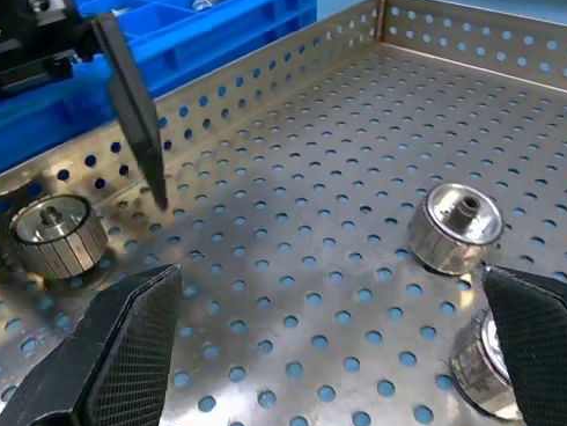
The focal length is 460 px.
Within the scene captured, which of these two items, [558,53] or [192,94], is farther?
[558,53]

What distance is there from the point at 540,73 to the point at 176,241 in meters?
0.270

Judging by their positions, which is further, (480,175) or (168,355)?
(480,175)

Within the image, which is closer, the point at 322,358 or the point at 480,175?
the point at 322,358

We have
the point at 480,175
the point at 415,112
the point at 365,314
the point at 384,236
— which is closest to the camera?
the point at 365,314

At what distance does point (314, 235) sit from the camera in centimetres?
21.7

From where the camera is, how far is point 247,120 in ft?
0.974

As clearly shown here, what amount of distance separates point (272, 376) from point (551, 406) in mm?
105

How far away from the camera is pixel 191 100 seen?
25.9 cm

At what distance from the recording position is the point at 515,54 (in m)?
0.322

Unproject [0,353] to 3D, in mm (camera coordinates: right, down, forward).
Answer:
(-112, 56, 175)

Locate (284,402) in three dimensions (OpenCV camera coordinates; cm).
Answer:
(0.0, 6.6, 15.6)

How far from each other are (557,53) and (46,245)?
1.069ft

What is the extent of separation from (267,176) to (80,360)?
0.196m

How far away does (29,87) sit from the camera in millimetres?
191

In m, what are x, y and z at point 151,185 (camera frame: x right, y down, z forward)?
(-0.055, -0.011, 0.188)

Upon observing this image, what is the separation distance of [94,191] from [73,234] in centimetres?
5.5

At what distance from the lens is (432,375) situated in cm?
16.2

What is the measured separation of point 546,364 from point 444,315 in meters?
0.107

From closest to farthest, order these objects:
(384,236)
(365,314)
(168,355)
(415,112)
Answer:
1. (168,355)
2. (365,314)
3. (384,236)
4. (415,112)

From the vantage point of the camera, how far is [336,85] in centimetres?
32.8

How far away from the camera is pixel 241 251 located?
0.700ft

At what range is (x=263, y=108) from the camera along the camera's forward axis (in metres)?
0.308
